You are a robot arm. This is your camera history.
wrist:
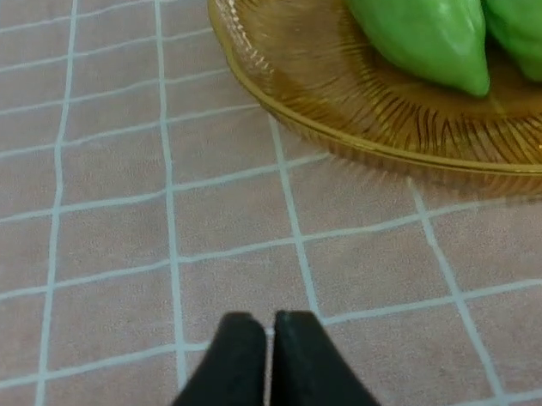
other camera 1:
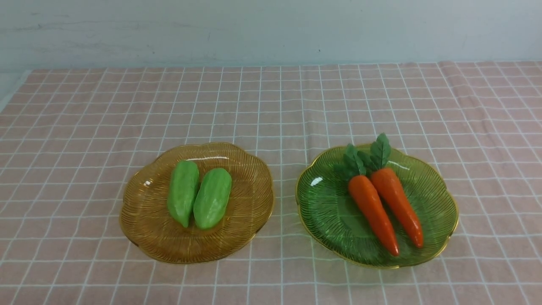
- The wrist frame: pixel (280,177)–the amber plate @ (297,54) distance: 7 centimetres
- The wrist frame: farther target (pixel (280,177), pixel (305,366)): Pixel (280,177)
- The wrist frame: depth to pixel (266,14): 36 centimetres
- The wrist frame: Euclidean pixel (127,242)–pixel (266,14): 14 centimetres
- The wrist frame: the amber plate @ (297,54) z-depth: 35 centimetres
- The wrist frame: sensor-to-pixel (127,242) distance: 29 centimetres
